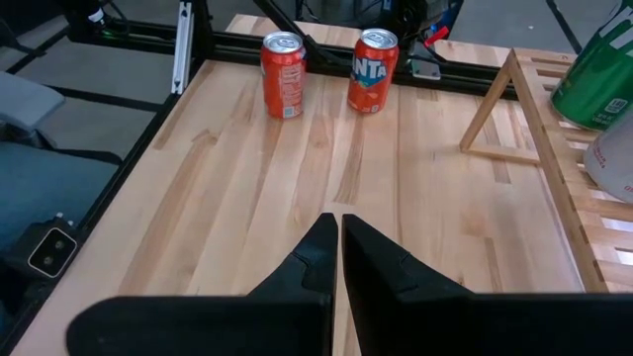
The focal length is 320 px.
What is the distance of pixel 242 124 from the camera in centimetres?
51.6

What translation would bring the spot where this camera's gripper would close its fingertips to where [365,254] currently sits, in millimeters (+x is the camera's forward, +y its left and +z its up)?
(-34, -1, 0)

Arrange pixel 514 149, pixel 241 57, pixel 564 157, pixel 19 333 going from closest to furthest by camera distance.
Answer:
1. pixel 564 157
2. pixel 19 333
3. pixel 514 149
4. pixel 241 57

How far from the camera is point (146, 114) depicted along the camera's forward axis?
5.571 ft

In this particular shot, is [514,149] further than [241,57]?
No

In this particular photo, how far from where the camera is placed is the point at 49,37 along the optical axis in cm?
211.8

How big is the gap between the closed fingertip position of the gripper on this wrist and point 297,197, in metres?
0.327

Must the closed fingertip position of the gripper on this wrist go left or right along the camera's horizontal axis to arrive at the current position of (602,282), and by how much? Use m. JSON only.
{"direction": "right", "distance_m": 0.175}

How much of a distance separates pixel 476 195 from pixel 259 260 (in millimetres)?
308

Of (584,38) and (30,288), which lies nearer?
(30,288)

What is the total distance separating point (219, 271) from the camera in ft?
1.203

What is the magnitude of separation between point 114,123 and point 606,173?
1.900 metres

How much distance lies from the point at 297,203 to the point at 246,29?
18.15 inches

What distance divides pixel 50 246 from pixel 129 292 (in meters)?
0.092

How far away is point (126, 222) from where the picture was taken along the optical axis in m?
0.398

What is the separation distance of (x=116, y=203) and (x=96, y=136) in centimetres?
144.2

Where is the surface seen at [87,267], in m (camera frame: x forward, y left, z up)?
(0.362, 0.258, -0.106)

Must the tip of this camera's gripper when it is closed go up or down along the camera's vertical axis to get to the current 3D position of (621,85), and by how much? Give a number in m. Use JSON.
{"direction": "up", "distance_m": 0.087}

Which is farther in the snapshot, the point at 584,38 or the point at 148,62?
the point at 584,38

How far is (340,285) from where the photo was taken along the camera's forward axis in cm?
36.4

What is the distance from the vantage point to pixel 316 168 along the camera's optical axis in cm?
46.6

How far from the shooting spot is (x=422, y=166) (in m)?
0.477

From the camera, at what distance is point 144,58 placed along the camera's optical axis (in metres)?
2.019

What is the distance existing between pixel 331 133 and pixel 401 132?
0.370ft

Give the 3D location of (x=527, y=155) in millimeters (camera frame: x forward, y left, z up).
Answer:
(486, -325, 29)

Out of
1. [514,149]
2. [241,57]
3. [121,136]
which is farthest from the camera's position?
[121,136]

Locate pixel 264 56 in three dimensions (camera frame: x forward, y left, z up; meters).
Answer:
(0.447, 0.069, 0.164)
